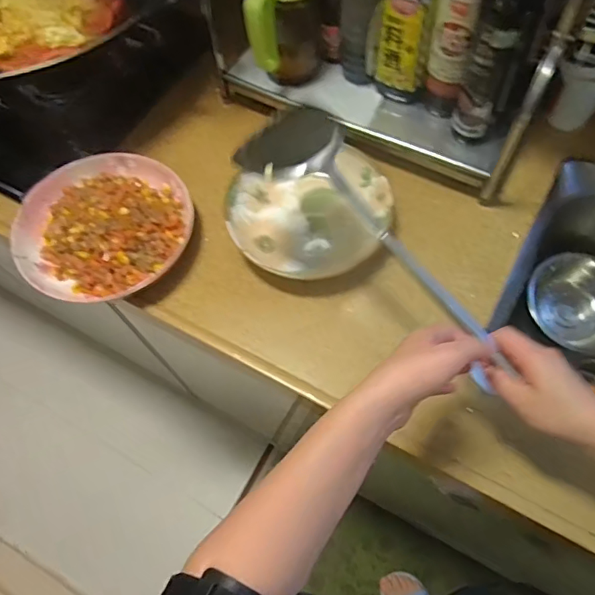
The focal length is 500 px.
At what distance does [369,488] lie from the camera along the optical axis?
3.990 feet

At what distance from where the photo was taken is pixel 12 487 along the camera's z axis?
132.9 centimetres

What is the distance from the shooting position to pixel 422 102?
2.281 ft

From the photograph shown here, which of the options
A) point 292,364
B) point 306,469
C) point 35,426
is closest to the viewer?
point 306,469

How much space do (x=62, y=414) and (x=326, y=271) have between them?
3.892ft

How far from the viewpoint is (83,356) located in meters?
1.579

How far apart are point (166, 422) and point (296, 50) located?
118.3cm

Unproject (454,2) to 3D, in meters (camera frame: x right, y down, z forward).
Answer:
(0.166, -0.311, 0.545)

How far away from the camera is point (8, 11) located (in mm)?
774

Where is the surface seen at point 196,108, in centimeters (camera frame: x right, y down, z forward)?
(-14.7, -27.3, 75.3)

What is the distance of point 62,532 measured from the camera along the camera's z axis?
1.328 metres

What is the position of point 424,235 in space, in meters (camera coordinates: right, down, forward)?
(0.159, -0.077, 0.629)

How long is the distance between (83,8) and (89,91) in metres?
0.111

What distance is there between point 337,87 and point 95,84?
375 millimetres

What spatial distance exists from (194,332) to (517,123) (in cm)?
42.0

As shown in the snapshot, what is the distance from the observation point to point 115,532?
137.7cm

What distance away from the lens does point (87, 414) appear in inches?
58.62

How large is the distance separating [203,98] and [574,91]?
1.652 ft

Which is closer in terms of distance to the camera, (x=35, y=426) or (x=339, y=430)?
(x=339, y=430)

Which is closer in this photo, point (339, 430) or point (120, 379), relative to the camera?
point (339, 430)

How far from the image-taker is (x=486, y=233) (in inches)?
24.38

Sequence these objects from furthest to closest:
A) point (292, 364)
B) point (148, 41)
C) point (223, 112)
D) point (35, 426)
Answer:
1. point (35, 426)
2. point (148, 41)
3. point (223, 112)
4. point (292, 364)

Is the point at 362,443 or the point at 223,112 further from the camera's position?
the point at 223,112
